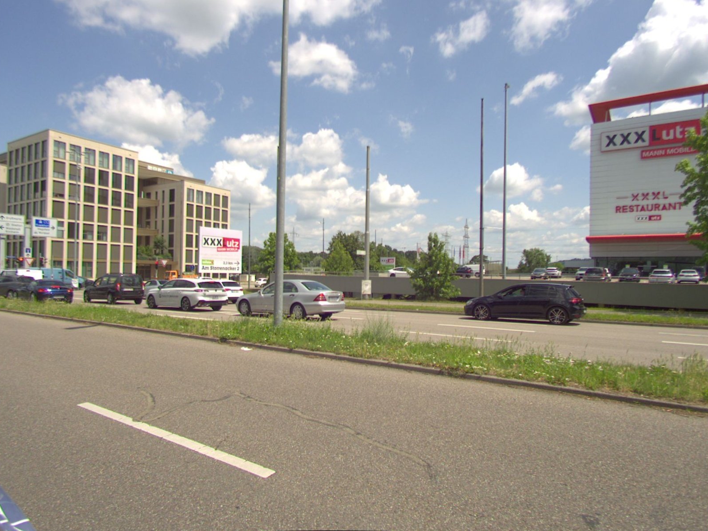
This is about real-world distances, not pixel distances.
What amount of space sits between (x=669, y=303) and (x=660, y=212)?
2118 inches

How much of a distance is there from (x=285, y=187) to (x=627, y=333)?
34.2 ft

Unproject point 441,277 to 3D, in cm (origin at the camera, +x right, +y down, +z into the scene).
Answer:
(529, 68, 2698)

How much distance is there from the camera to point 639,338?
1157 cm

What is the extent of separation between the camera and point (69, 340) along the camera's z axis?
947 centimetres

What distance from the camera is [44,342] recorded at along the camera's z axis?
912cm

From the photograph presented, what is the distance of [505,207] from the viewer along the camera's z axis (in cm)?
2998

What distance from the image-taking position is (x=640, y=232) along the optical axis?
231 feet

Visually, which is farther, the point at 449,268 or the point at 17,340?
the point at 449,268

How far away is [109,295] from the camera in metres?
23.2

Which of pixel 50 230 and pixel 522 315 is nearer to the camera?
pixel 522 315

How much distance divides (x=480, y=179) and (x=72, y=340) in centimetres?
2123

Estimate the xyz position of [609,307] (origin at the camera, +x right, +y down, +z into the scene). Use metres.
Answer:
(12.18, 1.97, 21.73)

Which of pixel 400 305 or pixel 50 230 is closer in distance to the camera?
pixel 400 305

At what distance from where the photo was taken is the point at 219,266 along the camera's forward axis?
42290 mm

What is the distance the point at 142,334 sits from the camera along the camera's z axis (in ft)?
32.9

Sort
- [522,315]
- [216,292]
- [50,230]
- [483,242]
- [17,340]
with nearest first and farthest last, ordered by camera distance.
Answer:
[17,340] < [522,315] < [216,292] < [483,242] < [50,230]

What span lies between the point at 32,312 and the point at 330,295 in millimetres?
10423

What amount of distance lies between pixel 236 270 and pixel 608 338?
37.4 metres

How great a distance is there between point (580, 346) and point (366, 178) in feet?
67.6

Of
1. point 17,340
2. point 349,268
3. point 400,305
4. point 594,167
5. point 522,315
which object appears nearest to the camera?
point 17,340

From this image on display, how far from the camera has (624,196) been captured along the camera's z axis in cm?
7144

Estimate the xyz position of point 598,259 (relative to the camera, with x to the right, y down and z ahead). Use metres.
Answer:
(39.39, -0.93, 73.37)
